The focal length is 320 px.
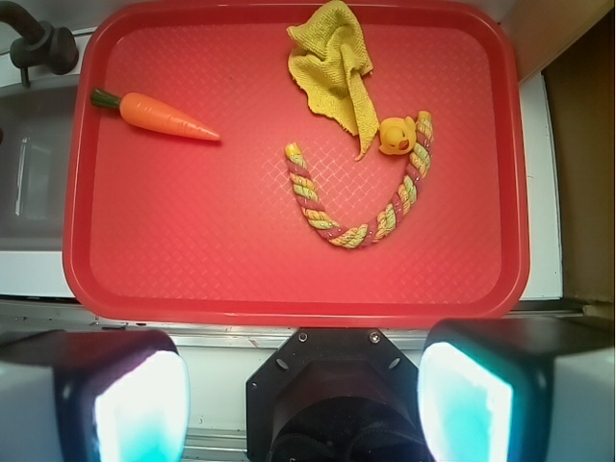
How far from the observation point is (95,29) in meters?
0.32

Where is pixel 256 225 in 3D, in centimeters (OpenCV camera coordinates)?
(-3.3, -0.9, 29.3)

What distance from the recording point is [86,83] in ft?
0.96

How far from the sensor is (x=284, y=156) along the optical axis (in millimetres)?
296

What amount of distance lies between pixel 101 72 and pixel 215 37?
12.0cm

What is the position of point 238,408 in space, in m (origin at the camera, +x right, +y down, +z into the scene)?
(-0.051, 0.163, 0.294)

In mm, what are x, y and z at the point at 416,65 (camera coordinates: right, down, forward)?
(120, -165, 299)

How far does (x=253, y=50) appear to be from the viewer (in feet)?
1.00

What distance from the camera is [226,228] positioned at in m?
0.29

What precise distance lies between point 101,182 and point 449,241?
0.33 meters

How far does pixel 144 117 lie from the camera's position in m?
0.28

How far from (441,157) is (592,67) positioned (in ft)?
0.49

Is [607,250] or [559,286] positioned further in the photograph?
[559,286]

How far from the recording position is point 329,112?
11.58 inches

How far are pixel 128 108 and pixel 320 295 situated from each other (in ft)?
0.80

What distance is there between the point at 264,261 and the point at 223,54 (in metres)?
0.21

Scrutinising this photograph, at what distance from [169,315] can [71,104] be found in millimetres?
245

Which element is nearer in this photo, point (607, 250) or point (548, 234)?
point (607, 250)

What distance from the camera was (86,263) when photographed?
0.29 metres

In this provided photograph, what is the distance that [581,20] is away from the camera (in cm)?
20.3
